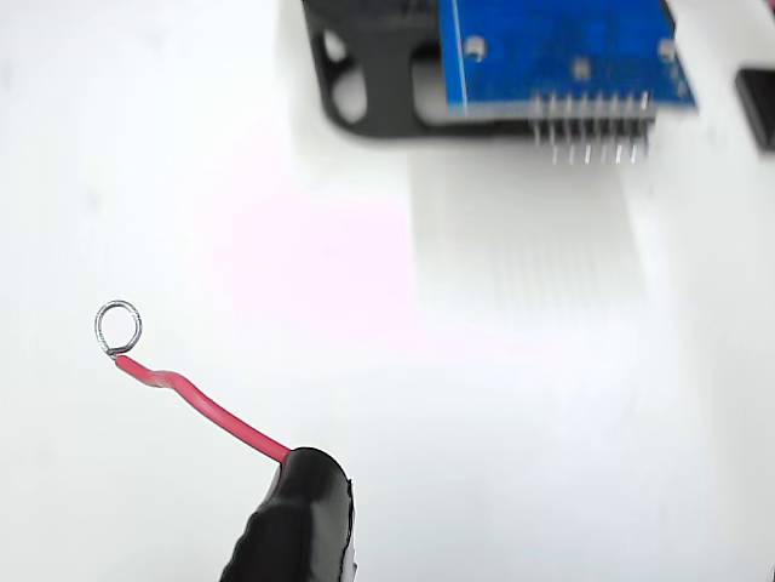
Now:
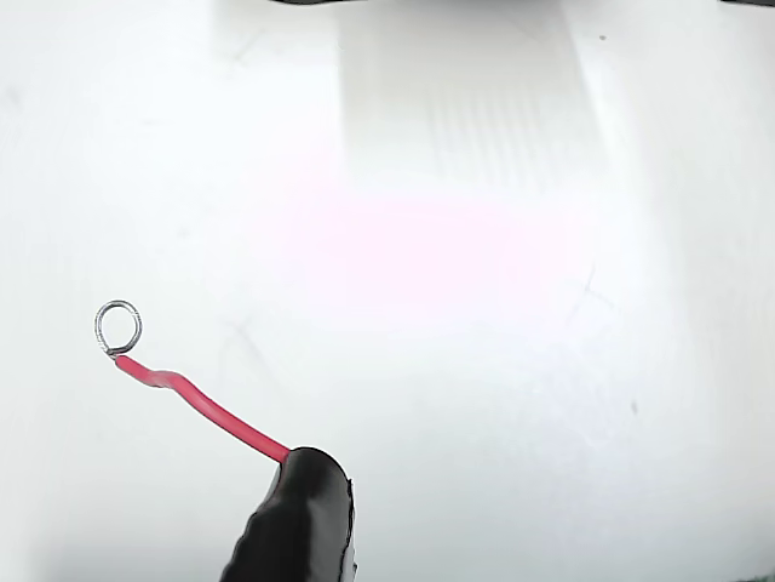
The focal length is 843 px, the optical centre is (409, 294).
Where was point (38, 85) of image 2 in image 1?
[107, 190]
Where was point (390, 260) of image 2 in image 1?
[443, 387]
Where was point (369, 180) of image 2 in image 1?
[425, 311]
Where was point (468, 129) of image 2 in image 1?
[515, 265]
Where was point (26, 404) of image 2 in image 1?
[102, 498]
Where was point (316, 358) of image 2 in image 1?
[375, 474]
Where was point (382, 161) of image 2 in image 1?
[437, 294]
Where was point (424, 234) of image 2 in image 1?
[474, 365]
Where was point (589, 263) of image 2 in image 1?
[619, 394]
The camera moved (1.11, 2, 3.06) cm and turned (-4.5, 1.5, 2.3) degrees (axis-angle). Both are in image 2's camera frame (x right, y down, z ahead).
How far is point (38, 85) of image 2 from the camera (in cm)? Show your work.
Match in image 1: (107, 190)
Lens distortion: too large to triangulate
Depth ≈ 30.2 cm
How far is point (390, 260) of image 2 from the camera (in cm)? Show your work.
Match in image 1: (443, 387)
Lens distortion: small
Without the rotation = (443, 387) rotated by (4.5, -1.5, -2.3) degrees = (423, 319)
Disparity in y = 319 - 260 = 59 px
Pixels from centre = 319 - 294 = 25 px
Depth = (focal length × move down - pixels from centre × move ahead) / disparity = (843 × 2 - 25 × 3.06) / 59 = (1686 - 76.5) / 59 = 1609.5 / 59 = 27.3 cm
